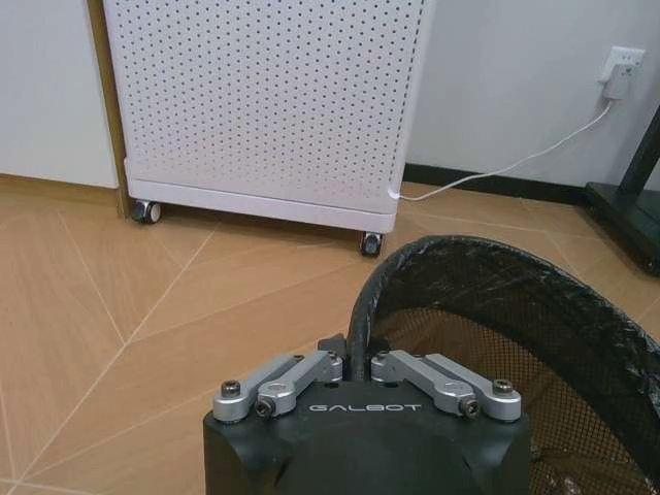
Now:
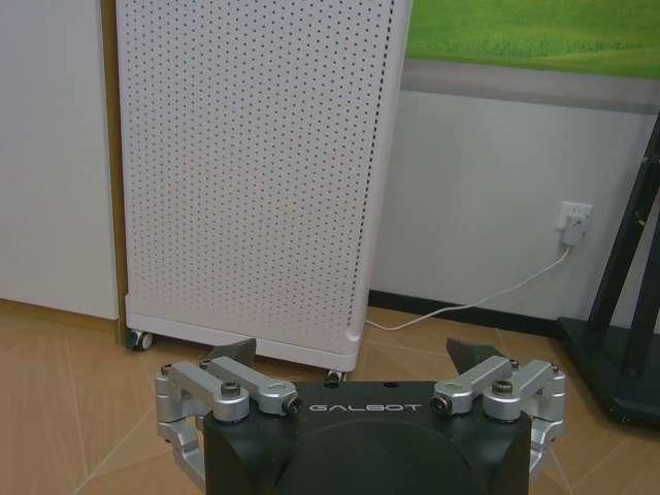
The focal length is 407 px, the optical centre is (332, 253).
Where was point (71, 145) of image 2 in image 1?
out of view
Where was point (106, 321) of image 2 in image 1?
[105, 190]
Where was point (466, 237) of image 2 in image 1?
[497, 95]
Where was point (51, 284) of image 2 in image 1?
[30, 149]
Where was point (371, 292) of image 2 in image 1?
hidden
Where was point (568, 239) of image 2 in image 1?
[613, 92]
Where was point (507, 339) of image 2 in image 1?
[533, 207]
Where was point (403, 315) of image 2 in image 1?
[423, 186]
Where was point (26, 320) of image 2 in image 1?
[7, 197]
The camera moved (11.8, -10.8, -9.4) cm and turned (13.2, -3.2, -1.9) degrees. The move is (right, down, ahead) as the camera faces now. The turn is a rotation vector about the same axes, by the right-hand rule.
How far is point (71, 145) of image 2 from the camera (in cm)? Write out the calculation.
Match in image 1: out of view, so can't triangulate
Estimated depth ≈ 84.6 cm
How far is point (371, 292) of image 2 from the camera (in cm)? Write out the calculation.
Match in image 1: hidden, so can't triangulate
Estimated depth ≈ 135.9 cm
